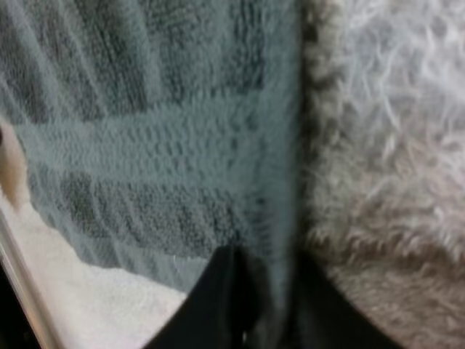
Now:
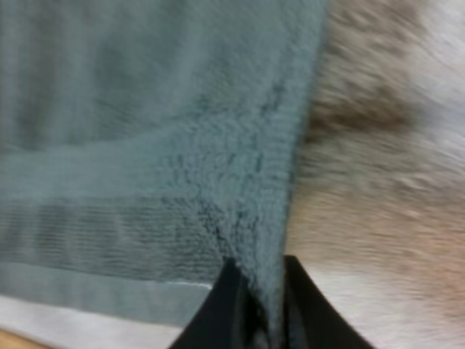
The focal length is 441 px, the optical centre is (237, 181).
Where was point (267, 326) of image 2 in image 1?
on the gripper
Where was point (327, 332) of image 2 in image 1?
on the gripper
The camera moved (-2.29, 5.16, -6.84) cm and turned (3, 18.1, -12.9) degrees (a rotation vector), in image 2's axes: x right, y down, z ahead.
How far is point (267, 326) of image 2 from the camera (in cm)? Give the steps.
Same point in image 1: it moves with the camera, so can't triangulate
Depth by eye ≈ 7.5 cm
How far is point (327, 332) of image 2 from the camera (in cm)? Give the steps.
Same point in image 1: it moves with the camera, so can't triangulate
Depth by eye ≈ 5.6 cm
